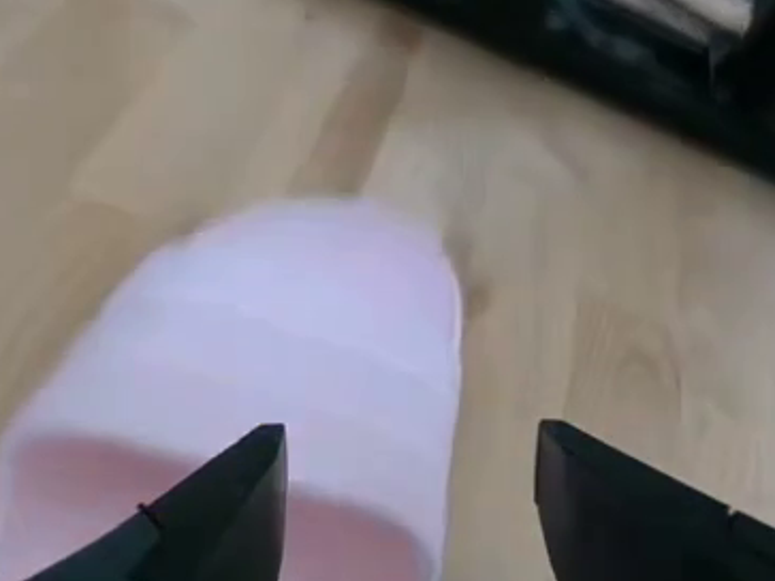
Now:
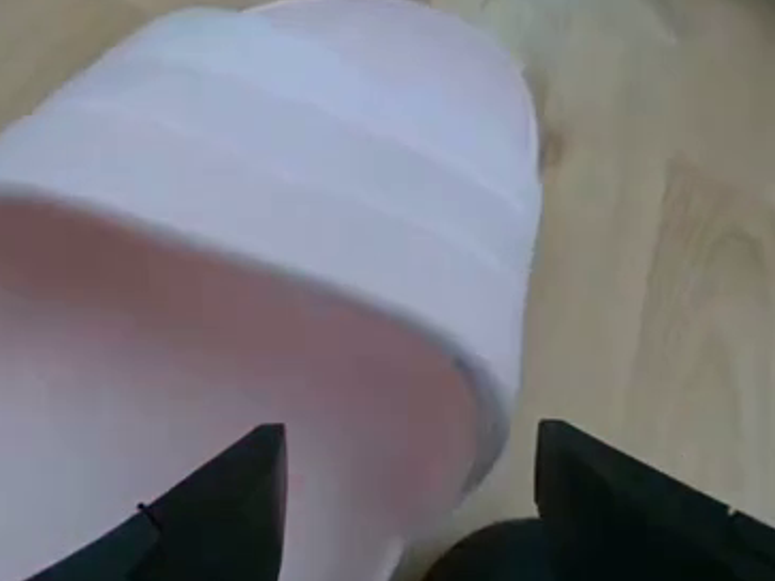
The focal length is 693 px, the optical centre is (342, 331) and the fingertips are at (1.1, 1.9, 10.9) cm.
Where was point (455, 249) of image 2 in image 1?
[393, 434]
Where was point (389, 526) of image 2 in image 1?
out of view
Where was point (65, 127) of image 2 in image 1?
[95, 372]
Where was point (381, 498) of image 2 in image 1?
out of view
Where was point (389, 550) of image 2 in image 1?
out of view
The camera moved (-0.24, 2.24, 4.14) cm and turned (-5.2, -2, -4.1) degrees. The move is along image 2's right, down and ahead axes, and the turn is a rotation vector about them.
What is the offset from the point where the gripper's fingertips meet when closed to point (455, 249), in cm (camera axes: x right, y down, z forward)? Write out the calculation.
In image 1: (393, 434)
Lens distortion: small
With the camera's turn undone = (393, 434) rotated by (5.2, 2, 4.1) degrees = (412, 375)
Disparity in y = 375 - 249 = 126 px
Pixels from centre = 375 - 331 = 44 px
Depth = (focal length * move down - pixels from centre * move ahead) / disparity = (693 * 2.24 - 44 * 4.14) / 126 = (1552.32 - 182.16) / 126 = 1370.16 / 126 = 10.9 cm
Right of the camera = (x - centre x) * depth / focal length = (455 - 342) * 10.9 / 693 = 1.8 cm
Down from the camera = (y - centre y) * depth / focal length = (249 - 331) * 10.9 / 693 = -1.3 cm
From the fingertips = (right, down, depth) - fingertips = (1.8, -1.3, 10.9) - (1.1, 1.9, 10.9) = (0.7, -3.2, 0.0) cm
Between the fingers? no
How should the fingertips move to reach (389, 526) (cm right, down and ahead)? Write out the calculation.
In image 1: out of view, so can't triangulate
Depth: about 12.1 cm
Right of the camera = (x - centre x) * depth / focal length = (389 - 342) * 12.1 / 693 = 0.8 cm
Down from the camera = (y - centre y) * depth / focal length = (526 - 331) * 12.1 / 693 = 3.4 cm
From the fingertips = (right, down, depth) - fingertips = (0.8, 3.4, 12.1) - (1.1, 1.9, 10.9) = (-0.3, 1.5, 1.2) cm
Between the fingers? no
